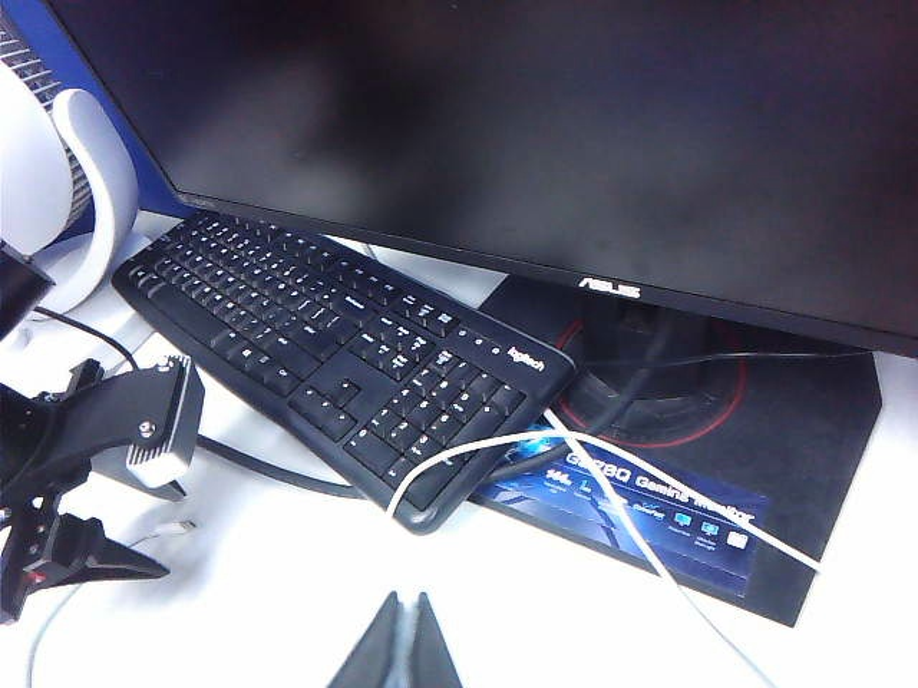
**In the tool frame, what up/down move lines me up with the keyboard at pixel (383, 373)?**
Down 17.3 centimetres

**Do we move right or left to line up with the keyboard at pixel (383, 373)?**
Left

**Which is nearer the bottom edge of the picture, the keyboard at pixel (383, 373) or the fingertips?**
The fingertips

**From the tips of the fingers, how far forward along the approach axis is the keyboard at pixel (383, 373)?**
31.0 centimetres

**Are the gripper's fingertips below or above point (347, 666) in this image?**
Above

